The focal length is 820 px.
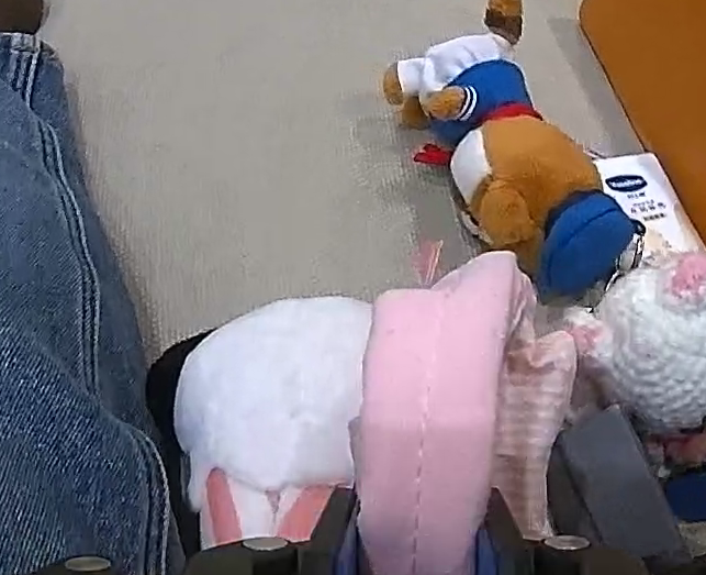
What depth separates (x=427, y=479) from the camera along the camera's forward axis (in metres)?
0.128

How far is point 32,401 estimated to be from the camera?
203 mm

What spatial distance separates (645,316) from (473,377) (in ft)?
0.436

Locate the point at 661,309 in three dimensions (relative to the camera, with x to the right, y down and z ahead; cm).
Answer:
(9.8, 0.7, 24.7)

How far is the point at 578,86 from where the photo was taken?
0.455 m

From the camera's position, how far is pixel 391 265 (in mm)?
361

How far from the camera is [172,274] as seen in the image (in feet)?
1.128

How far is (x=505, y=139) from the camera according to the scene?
1.093 feet

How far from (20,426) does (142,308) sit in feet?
0.453

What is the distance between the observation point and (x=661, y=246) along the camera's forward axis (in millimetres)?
353

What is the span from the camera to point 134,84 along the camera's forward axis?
41.1 centimetres

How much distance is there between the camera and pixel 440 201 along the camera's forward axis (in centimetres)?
38.7

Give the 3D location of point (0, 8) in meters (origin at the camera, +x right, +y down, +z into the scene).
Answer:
(-0.199, -0.155, 0.409)

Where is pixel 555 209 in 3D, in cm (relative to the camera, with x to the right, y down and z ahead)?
(8.2, -3.2, 32.7)
